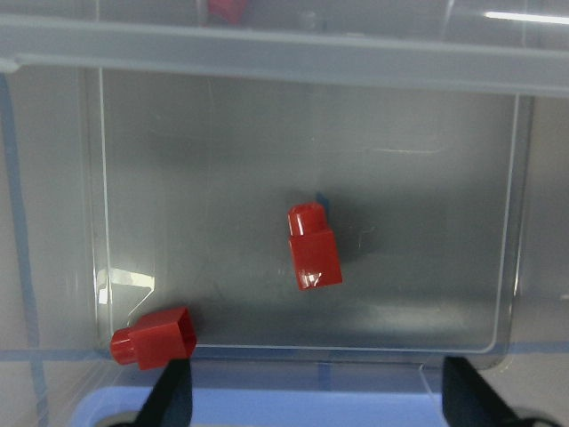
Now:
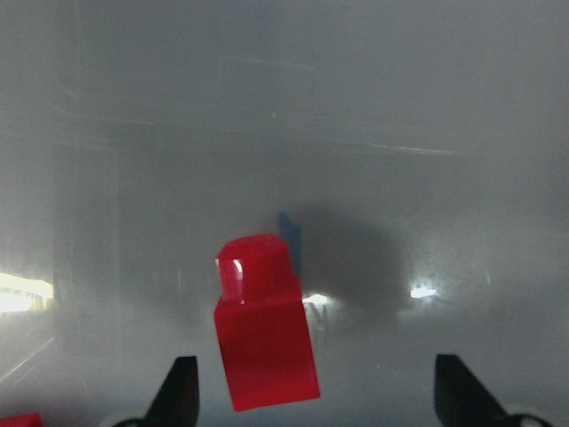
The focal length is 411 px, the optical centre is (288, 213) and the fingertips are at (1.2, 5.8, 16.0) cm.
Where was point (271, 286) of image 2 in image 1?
[316, 227]
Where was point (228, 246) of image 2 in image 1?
[293, 208]
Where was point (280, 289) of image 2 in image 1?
[321, 228]
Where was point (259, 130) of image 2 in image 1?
[304, 147]
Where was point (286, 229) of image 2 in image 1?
[321, 200]
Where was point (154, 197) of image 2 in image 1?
[247, 185]
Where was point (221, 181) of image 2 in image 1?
[284, 176]
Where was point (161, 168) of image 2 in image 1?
[250, 169]
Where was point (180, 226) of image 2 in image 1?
[262, 201]
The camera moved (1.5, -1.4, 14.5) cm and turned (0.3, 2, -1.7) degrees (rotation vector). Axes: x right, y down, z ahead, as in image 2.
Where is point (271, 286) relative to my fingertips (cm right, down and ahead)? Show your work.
In image 1: (316, 227)
Lens distortion: small
Corrected for the turn = (316, 227) rotated by (-0.3, -2, 1.7) degrees = (301, 230)
Disparity in y = 230 − 286 = -56 px
Pixels from centre = 230 − 213 = 17 px
Depth = (focal length × move down − pixels from centre × move ahead) ÷ disparity = (411 × (-1.4) − 17 × 14.5) ÷ (-56) = (-575.4 − 246.5) ÷ (-56) = -821.9 ÷ (-56) = 14.7 cm
Right of the camera = (x − centre x) × depth ÷ focal length = (271 − 288) × 14.7 ÷ 411 = -0.6 cm
Down from the camera = (y − centre y) × depth ÷ focal length = (286 − 213) × 14.7 ÷ 411 = 2.6 cm
Offset = (right, down, depth) − fingertips = (-0.6, 2.6, 14.7) − (1.2, 5.8, 16.0) = (-1.8, -3.2, -1.3) cm
Between the fingers? no
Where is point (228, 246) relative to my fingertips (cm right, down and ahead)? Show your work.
In image 1: (293, 208)
Lens distortion: small
Corrected for the turn = (293, 208) rotated by (-0.3, -2, 1.7) degrees = (279, 210)
Disparity in x = 279 − 228 = 51 px
Pixels from centre = 279 − 288 = -9 px
Depth = (focal length × move right − pixels from centre × move ahead) ÷ disparity = (411 × 1.5 − (-9) × 14.5) ÷ 51 = (616.5 − (-130.5)) ÷ 51 = 747 ÷ 51 = 14.6 cm
Right of the camera = (x − centre x) × depth ÷ focal length = (228 − 288) × 14.6 ÷ 411 = -2.1 cm
Down from the camera = (y − centre y) × depth ÷ focal length = (246 − 213) × 14.6 ÷ 411 = 1.2 cm
Offset = (right, down, depth) − fingertips = (-2.1, 1.2, 14.6) − (1.2, 5.8, 16.0) = (-3.3, -4.6, -1.4) cm
Between the fingers? no
